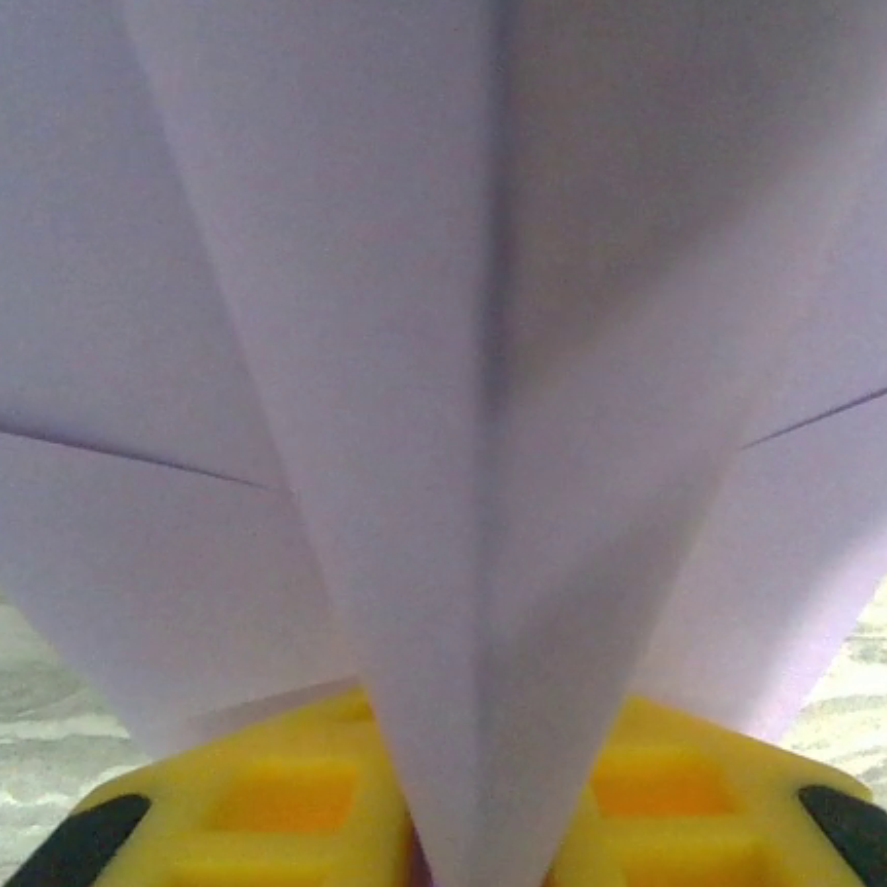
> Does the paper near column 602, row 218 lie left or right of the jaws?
The answer is right.
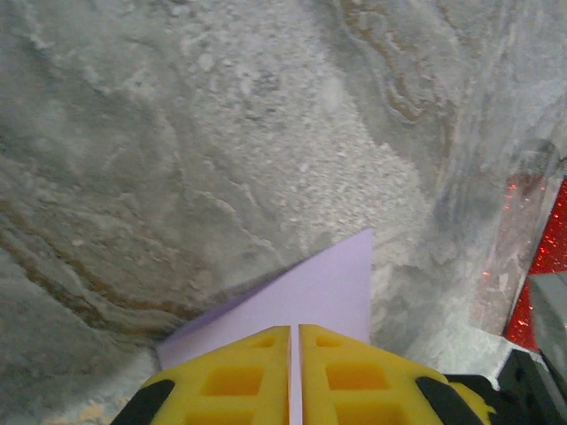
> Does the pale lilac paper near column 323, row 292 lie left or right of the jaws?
The answer is right.
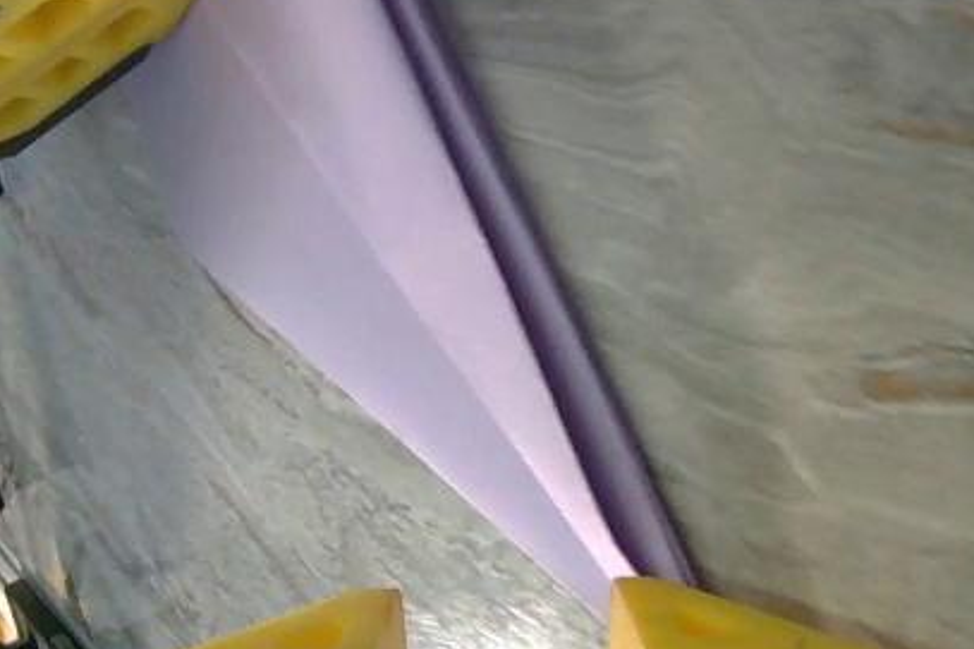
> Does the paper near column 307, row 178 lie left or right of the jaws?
The answer is left.
